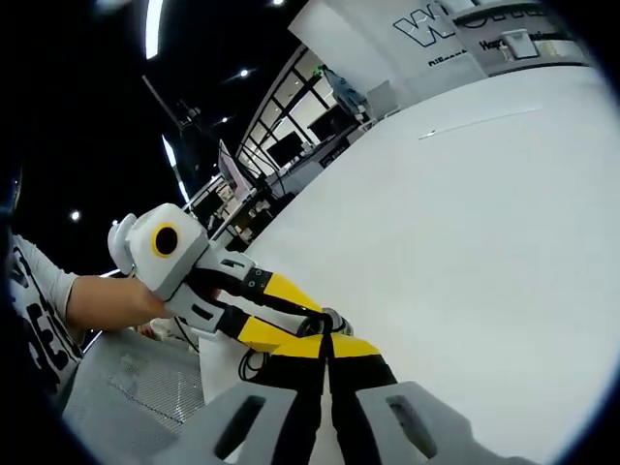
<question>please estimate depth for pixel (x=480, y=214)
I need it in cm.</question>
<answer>12.9 centimetres</answer>
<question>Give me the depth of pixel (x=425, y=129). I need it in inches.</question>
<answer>15.0 inches</answer>
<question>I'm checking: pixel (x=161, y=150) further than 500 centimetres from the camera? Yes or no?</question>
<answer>no</answer>
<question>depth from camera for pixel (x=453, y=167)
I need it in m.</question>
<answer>0.203 metres</answer>
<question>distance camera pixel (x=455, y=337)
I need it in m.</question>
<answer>0.085 metres</answer>
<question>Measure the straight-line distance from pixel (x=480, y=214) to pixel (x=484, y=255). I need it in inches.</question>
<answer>1.7 inches</answer>
